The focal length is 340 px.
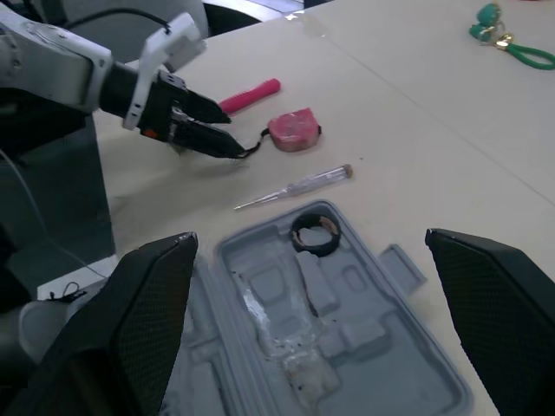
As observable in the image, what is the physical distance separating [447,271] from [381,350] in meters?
0.176

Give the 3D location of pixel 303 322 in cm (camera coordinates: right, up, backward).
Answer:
(1.9, -8.9, -26.3)

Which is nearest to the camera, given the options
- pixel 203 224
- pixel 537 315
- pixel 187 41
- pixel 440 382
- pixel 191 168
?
pixel 537 315

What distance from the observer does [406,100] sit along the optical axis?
463mm

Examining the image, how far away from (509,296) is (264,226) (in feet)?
0.852

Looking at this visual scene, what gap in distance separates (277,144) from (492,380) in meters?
0.358

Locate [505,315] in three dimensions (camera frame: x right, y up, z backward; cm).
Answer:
(4.6, -2.2, -6.8)

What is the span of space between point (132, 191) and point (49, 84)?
0.139 meters

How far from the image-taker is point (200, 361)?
0.818 feet

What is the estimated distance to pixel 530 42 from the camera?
53.6 cm

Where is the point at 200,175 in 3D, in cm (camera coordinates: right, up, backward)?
(-9.1, 3.8, -39.5)

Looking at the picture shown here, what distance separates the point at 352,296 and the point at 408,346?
0.174 feet

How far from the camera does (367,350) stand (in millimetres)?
245

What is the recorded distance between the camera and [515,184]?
0.348 metres

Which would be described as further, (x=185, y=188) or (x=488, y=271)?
(x=185, y=188)

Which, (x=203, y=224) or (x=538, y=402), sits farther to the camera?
(x=203, y=224)

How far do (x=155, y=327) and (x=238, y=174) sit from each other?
12.91 inches

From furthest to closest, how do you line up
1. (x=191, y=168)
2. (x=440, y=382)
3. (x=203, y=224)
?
(x=191, y=168)
(x=203, y=224)
(x=440, y=382)

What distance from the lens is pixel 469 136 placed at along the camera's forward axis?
1.323ft

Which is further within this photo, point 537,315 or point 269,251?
point 269,251

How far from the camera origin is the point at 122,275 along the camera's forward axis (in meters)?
0.070

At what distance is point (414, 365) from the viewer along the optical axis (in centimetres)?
23.5

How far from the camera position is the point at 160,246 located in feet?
0.274
